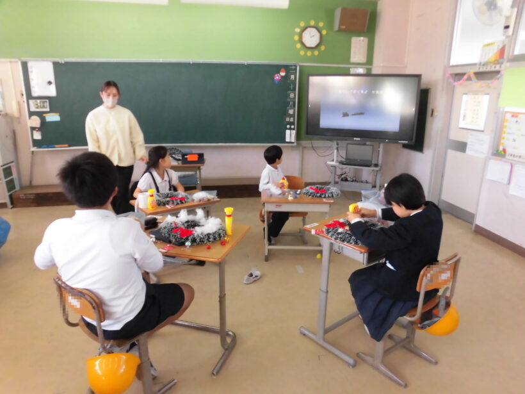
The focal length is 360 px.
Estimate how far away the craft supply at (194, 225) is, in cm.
195.4
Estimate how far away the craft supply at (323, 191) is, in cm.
338.8
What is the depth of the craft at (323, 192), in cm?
338.8
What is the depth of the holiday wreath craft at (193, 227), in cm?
195.4
